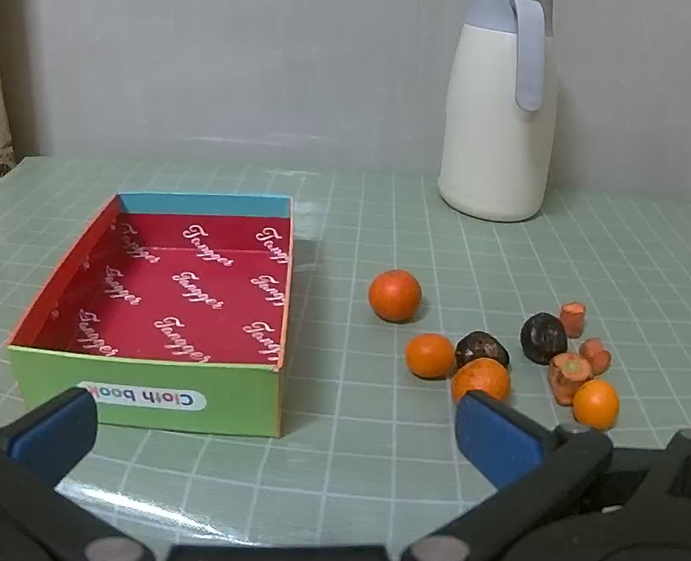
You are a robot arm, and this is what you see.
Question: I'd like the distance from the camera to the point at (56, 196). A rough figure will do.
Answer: roughly 607 mm

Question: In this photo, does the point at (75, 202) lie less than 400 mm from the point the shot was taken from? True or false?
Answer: false

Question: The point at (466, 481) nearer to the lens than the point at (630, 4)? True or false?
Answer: true

